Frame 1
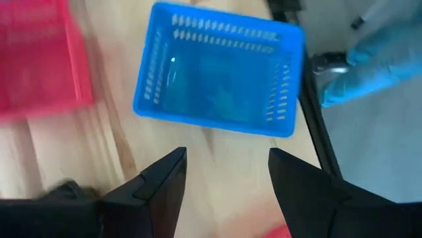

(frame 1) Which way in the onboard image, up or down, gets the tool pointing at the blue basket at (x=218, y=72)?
Up
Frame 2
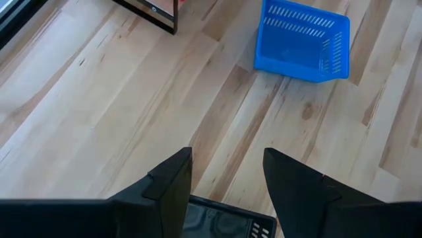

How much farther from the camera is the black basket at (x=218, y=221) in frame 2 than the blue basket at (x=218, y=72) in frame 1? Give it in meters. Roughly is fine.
0.04 metres
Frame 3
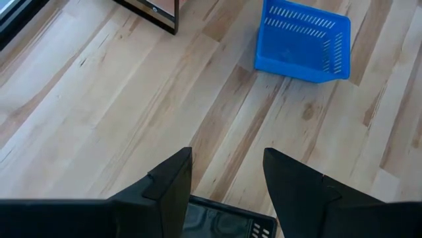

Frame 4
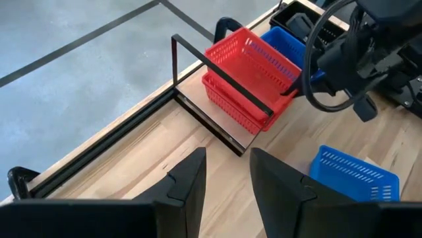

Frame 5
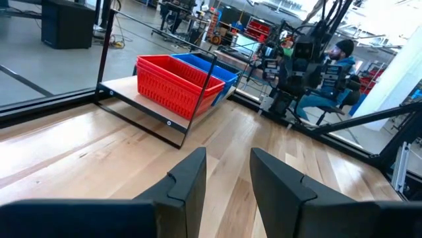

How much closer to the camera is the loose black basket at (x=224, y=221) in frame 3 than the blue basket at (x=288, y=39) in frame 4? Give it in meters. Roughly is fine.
0.16 metres
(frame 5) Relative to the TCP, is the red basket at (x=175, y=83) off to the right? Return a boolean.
False
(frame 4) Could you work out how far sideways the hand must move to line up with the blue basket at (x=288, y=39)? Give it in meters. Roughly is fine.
0.16 metres right
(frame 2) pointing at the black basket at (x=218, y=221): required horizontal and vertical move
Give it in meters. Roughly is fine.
0.00 metres left and 0.19 metres down
